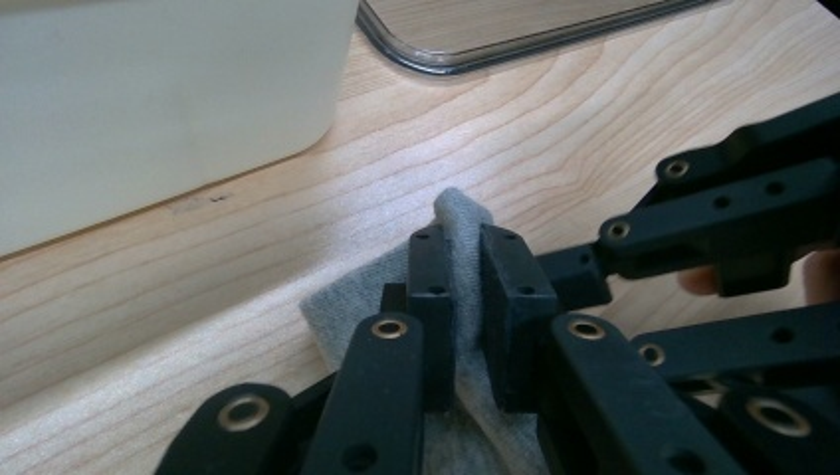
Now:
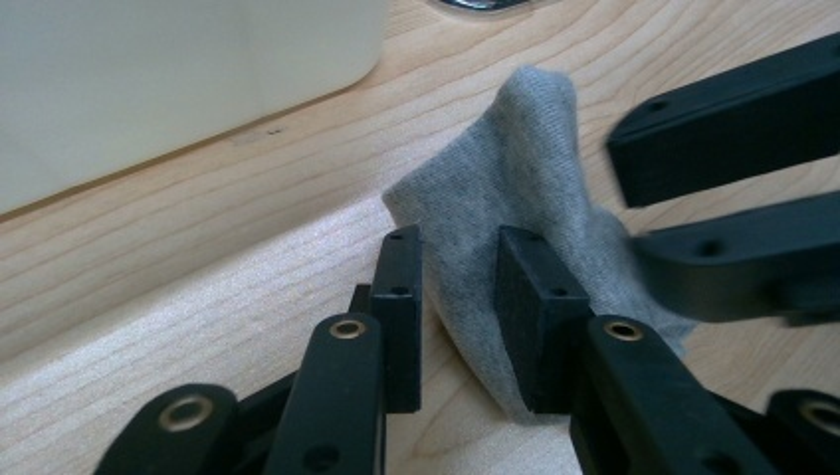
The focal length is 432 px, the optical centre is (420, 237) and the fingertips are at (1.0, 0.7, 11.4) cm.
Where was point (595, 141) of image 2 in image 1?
[541, 214]
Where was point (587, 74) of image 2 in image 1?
[537, 143]
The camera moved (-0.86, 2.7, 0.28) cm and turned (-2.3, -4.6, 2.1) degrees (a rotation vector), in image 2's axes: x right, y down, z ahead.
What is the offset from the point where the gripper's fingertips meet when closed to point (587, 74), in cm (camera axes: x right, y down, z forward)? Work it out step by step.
Same point in image 1: (537, 143)
Lens distortion: small
With the camera's turn undone = (537, 143) rotated by (2.3, 4.6, -2.1) degrees = (573, 117)
Shift in y = 117 − 74 = 43 px
Pixels from centre = 117 − 237 = -120 px
Depth = (focal length × move down − pixels from centre × move ahead) ÷ shift = (432 × 2.7 − (-120) × 0.28) ÷ 43 = (1166.4 − (-33.6)) ÷ 43 = 1200 ÷ 43 = 27.9 cm
Right of the camera ≈ 10.9 cm
Down from the camera ≈ -10.7 cm
Offset = (right, down, depth) − fingertips = (10.9, -10.7, 27.9) − (1.0, 0.7, 11.4) = (9.9, -11.4, 16.5) cm
Between the fingers? no
